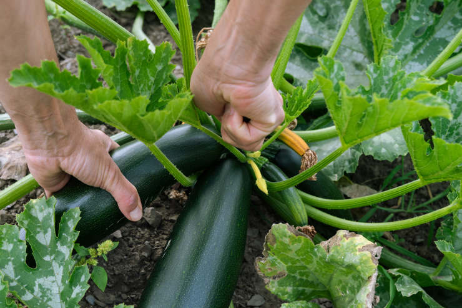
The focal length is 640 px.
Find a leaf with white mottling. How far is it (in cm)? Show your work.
Location: (377, 99)
Edge pixels: (324, 98), (443, 100)
Size in the image = sqrt((443 - 324)^2 + (100 - 98)^2) = 119 px
True size: about 14.2 cm
Distance = focal length * true size / size in the image = 640 * 14.2 / 119 = 76.4 cm
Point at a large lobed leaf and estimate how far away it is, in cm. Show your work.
Location: (123, 89)
Edge pixels: (15, 70), (191, 102)
Size in the image = sqrt((191 - 15)^2 + (102 - 70)^2) = 179 px
True size: about 20.7 cm
Distance = focal length * true size / size in the image = 640 * 20.7 / 179 = 74.0 cm
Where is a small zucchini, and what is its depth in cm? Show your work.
Location: (285, 197)
Edge pixels: (265, 163), (301, 225)
Size in the image = sqrt((301 - 265)^2 + (225 - 163)^2) = 72 px
True size: about 11.3 cm
Distance = focal length * true size / size in the image = 640 * 11.3 / 72 = 100.4 cm
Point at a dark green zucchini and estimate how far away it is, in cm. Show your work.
Location: (138, 175)
Edge pixels: (57, 218), (207, 136)
Size in the image = sqrt((207 - 57)^2 + (218 - 136)^2) = 171 px
True size: about 25.6 cm
Distance = focal length * true size / size in the image = 640 * 25.6 / 171 = 95.8 cm
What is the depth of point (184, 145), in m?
1.005
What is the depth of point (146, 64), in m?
0.799
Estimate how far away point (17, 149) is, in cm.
112.7
